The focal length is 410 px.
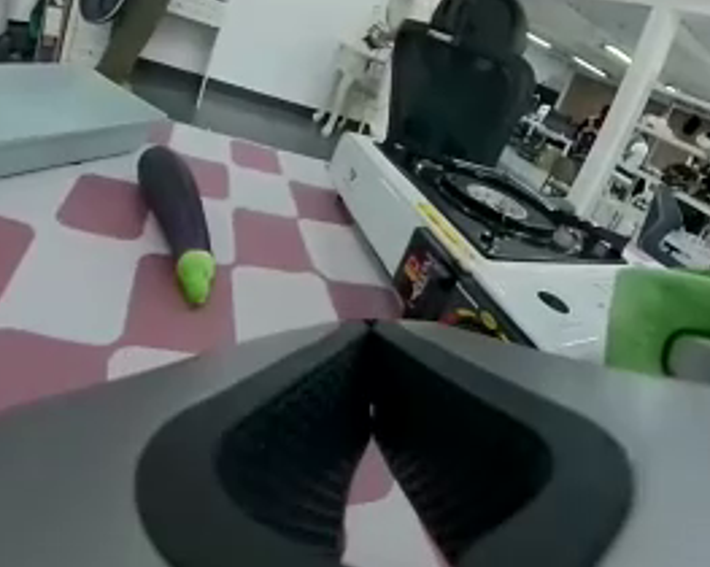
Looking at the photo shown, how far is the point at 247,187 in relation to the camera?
1.327 feet

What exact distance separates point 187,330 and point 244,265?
80 mm

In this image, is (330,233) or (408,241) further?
(330,233)

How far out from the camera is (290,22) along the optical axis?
106.89 inches

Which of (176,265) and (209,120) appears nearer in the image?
(176,265)

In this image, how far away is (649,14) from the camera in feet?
9.855

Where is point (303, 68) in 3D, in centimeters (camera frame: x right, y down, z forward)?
(-45.1, -174.4, 302.8)

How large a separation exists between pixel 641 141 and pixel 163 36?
460.8cm

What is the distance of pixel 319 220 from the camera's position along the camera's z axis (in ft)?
1.344

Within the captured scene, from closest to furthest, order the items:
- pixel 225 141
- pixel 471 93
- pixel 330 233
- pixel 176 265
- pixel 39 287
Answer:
1. pixel 39 287
2. pixel 176 265
3. pixel 330 233
4. pixel 225 141
5. pixel 471 93

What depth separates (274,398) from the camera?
82mm

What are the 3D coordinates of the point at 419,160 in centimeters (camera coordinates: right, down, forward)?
(6.8, -12.5, 40.8)

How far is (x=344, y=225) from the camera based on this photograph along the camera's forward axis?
42.0cm

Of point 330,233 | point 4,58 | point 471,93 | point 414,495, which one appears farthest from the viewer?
point 4,58

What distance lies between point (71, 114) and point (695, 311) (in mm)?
525

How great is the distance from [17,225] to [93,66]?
9.051ft

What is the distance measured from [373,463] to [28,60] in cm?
307.2

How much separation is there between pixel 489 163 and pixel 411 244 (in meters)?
0.738

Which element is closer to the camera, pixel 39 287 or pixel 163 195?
pixel 39 287

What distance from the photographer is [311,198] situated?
0.442 meters

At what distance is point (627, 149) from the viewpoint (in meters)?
3.600

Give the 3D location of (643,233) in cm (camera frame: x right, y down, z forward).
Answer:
(163.9, -17.6, 205.5)

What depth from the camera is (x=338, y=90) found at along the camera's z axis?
120.58 inches
